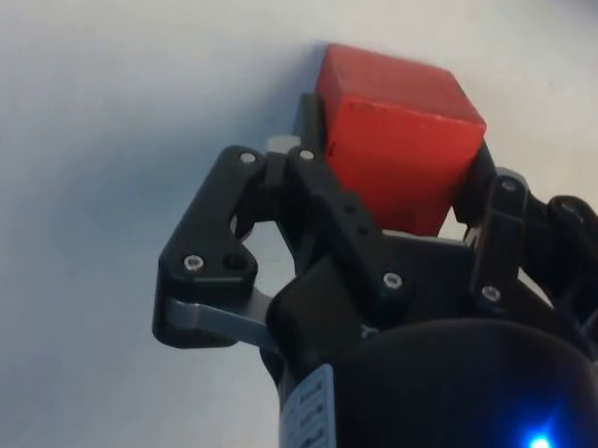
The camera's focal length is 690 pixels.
For this image, determine the depth of the cube. Round it. Reply in plain English.
22 cm or so.

